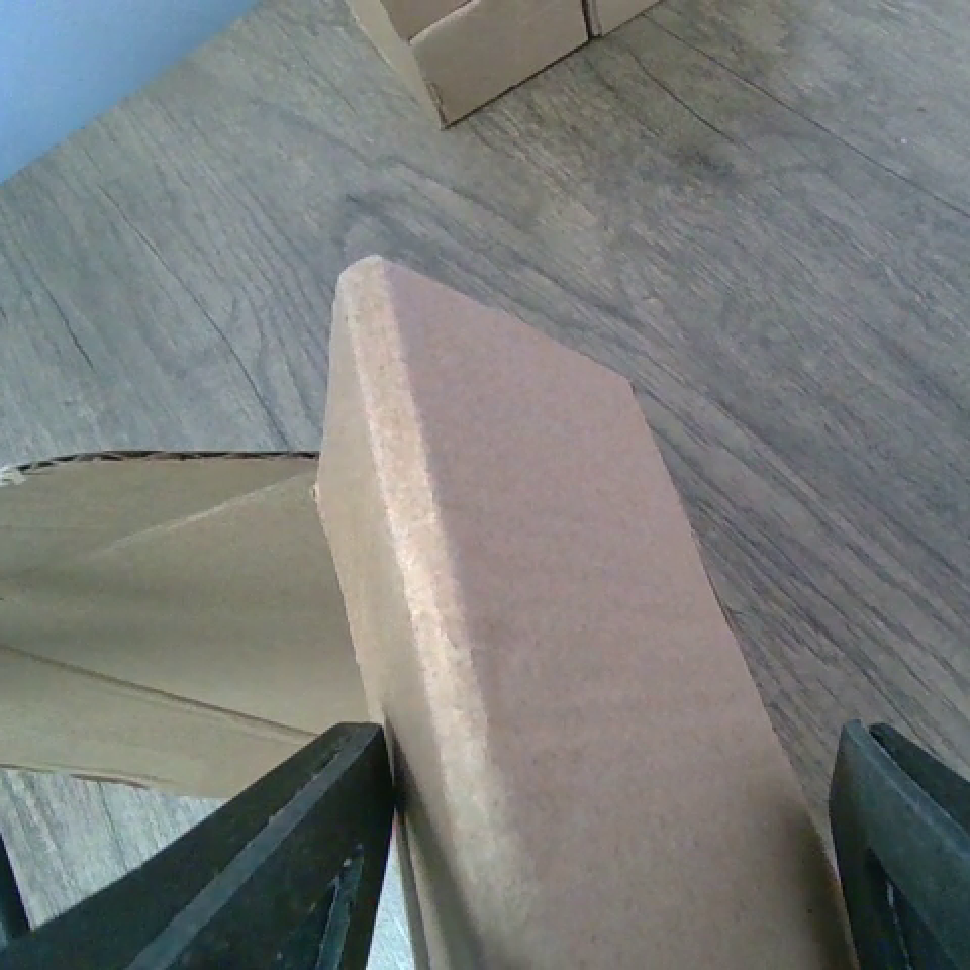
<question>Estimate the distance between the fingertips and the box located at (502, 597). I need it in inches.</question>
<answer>1.2 in</answer>
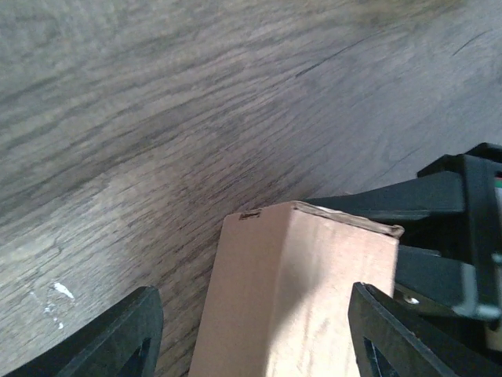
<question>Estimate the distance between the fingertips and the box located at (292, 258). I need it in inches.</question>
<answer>0.8 in</answer>
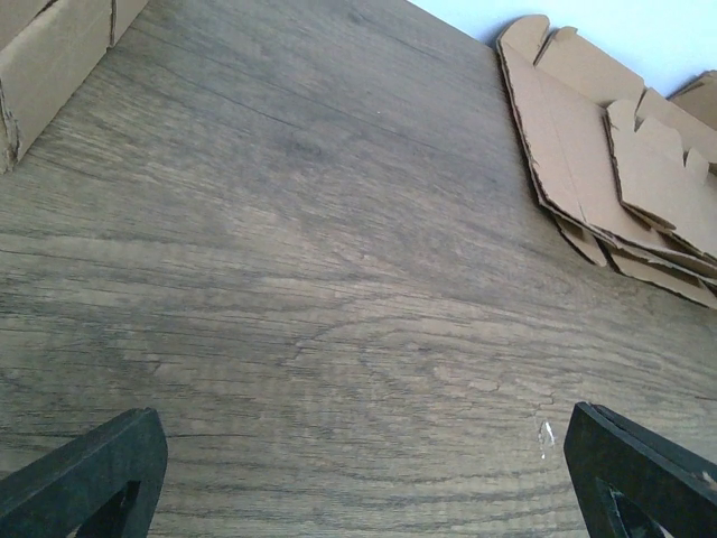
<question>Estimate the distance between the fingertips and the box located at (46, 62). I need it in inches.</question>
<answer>7.6 in</answer>
